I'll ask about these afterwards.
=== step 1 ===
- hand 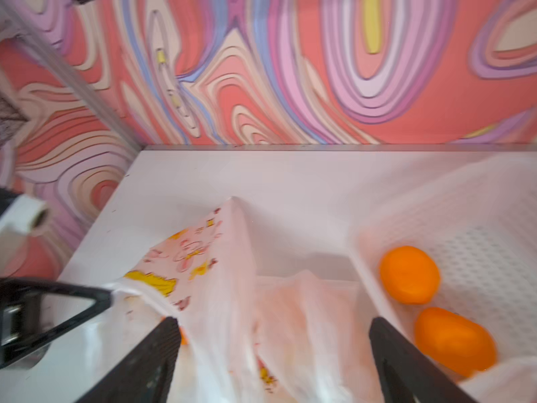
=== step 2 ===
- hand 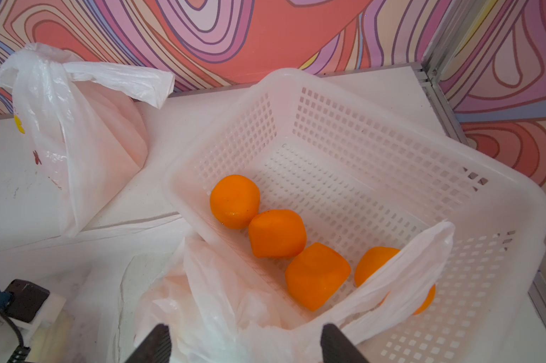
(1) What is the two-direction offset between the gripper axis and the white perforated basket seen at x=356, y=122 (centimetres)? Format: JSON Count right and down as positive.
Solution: {"right_cm": 15.6, "down_cm": -3.3}
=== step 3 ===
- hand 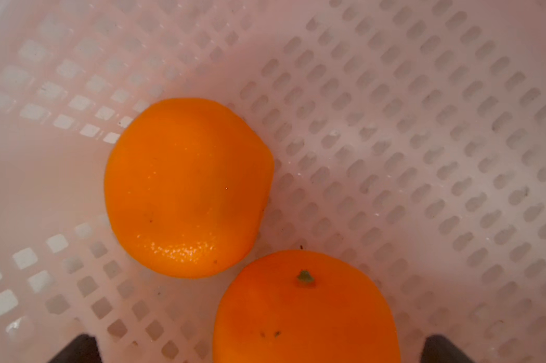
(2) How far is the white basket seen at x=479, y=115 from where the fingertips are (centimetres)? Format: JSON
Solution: {"answer_cm": 14.8}
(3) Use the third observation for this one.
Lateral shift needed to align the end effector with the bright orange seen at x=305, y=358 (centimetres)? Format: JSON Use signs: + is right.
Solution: {"right_cm": 1.5}
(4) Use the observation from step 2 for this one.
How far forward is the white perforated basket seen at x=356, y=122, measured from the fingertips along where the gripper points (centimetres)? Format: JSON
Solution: {"answer_cm": 28.4}
